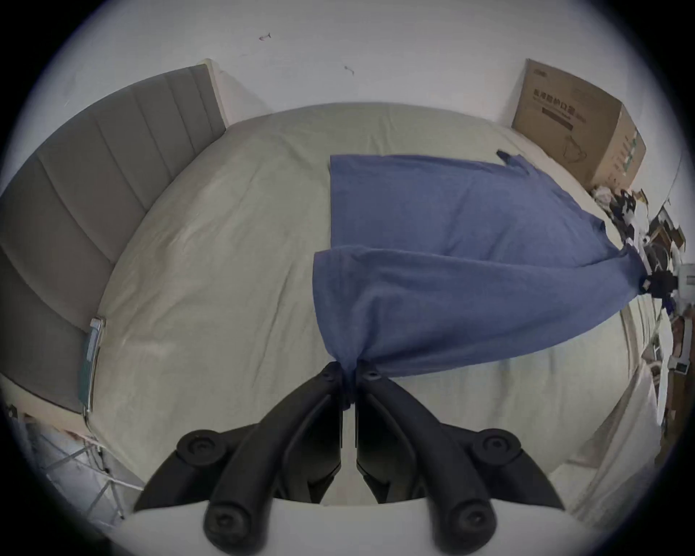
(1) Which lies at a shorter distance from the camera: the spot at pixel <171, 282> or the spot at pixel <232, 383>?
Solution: the spot at pixel <232, 383>
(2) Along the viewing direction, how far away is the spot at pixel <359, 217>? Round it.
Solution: 0.24 m
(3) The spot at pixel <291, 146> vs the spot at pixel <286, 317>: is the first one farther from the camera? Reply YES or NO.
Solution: YES
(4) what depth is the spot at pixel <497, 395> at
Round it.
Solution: 0.13 m
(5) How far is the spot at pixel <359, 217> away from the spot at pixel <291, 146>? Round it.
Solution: 0.30 m
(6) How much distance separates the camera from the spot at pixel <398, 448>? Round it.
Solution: 0.05 m
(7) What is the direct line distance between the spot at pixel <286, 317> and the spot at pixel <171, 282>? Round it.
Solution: 0.18 m
